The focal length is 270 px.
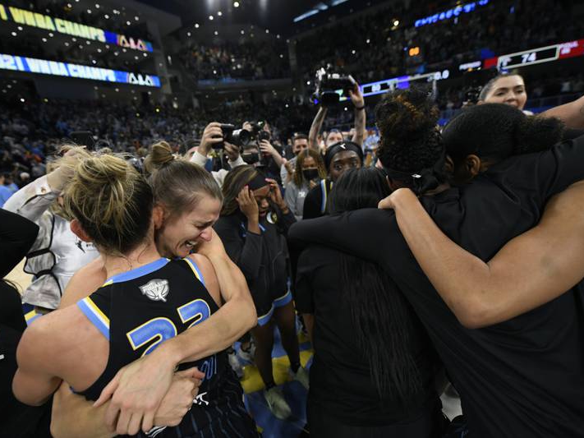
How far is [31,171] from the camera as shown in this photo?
10.1 metres

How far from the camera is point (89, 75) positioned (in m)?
18.3

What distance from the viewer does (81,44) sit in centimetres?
1886

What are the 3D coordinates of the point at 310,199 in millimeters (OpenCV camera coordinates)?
(152, -174, 2381)

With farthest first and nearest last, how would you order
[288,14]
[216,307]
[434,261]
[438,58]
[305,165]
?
[288,14]
[438,58]
[305,165]
[216,307]
[434,261]

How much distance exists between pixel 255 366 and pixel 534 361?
234cm

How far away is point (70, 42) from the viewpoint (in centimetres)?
1830

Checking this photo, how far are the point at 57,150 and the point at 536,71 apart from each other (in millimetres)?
21210

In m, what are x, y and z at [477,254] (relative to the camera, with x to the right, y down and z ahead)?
(0.59, 0.11, 0.88)

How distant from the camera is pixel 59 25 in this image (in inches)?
645

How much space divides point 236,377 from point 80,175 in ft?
3.70

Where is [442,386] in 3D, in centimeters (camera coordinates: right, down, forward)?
(83, 93, 153)

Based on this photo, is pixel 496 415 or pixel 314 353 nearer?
pixel 496 415

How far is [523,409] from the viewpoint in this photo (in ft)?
3.04

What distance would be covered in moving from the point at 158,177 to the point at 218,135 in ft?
3.97

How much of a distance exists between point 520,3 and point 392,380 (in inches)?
926

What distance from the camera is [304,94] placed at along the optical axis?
91.7ft

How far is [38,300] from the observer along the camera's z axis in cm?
198

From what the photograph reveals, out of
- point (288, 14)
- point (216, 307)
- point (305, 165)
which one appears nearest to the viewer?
point (216, 307)

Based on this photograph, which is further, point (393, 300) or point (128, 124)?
point (128, 124)

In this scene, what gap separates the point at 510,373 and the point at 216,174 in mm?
2899

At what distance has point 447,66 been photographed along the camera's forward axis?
16.5 metres

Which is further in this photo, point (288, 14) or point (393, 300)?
point (288, 14)
